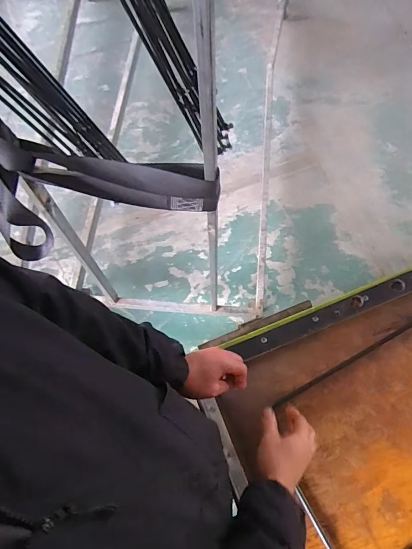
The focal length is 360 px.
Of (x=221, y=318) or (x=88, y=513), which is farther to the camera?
(x=221, y=318)

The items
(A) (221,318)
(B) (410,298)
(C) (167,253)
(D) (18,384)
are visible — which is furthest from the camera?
(C) (167,253)

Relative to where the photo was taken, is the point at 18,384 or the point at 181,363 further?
the point at 181,363

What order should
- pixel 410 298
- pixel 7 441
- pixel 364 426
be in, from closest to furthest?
1. pixel 7 441
2. pixel 364 426
3. pixel 410 298

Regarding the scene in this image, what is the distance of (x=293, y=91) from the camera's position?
2031 mm

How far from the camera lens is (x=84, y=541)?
0.203 meters

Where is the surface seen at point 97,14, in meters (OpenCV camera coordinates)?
(-0.602, -1.455, 2.311)

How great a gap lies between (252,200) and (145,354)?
137.2 centimetres

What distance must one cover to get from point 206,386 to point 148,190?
39.3 cm

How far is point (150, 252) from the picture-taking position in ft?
5.573

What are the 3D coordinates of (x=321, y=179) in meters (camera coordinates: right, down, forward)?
(0.579, -0.460, 1.799)

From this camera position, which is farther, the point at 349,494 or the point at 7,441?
the point at 349,494

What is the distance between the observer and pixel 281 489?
0.458 m

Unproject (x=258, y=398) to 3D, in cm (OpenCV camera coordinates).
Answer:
(10.4, 24.5, 67.0)

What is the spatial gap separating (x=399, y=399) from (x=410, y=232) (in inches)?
47.81

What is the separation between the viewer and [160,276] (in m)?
1.661

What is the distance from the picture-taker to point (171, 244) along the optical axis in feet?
5.574

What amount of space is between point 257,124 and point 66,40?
1096mm

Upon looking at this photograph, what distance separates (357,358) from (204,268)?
3.369 feet

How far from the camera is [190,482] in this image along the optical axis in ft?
1.159

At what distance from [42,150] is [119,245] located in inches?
40.12

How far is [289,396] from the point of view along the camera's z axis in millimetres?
673

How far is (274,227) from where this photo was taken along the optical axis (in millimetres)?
1694
